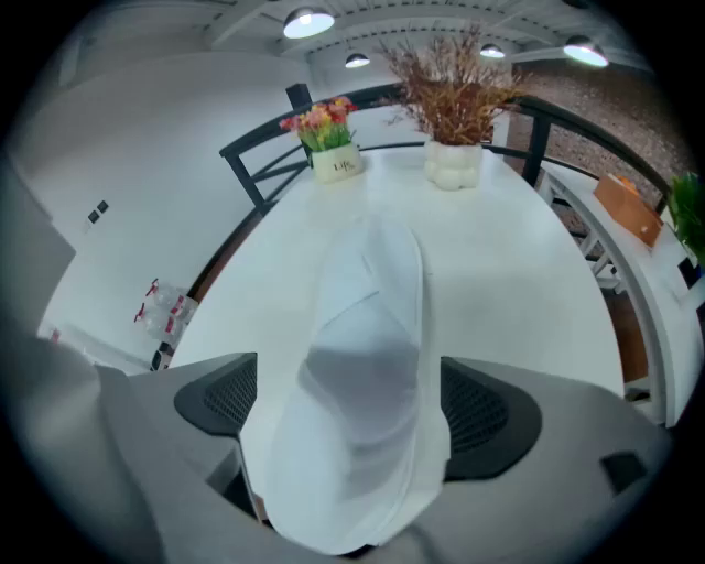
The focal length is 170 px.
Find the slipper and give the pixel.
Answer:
[369,362]

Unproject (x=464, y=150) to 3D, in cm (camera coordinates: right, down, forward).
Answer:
(18.1, -21.2, 19.9)

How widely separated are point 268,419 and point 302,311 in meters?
0.11

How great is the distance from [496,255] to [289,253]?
0.28 m

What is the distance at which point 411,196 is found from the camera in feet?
0.85

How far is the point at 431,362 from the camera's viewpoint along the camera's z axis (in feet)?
0.39

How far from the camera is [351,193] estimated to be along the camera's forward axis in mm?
314

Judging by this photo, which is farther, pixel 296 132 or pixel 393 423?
pixel 296 132

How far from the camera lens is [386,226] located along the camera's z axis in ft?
0.55

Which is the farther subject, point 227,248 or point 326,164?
point 227,248

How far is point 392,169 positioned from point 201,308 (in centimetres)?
49.1

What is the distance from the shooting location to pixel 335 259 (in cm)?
19.5

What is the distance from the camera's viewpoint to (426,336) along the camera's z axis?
0.13 metres

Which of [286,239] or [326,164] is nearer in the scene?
[286,239]

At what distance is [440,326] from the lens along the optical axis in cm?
13.3

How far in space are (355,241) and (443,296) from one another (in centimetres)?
10.2

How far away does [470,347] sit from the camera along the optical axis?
11.6cm

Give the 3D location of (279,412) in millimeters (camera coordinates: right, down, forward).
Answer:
(-65, 116, 117)
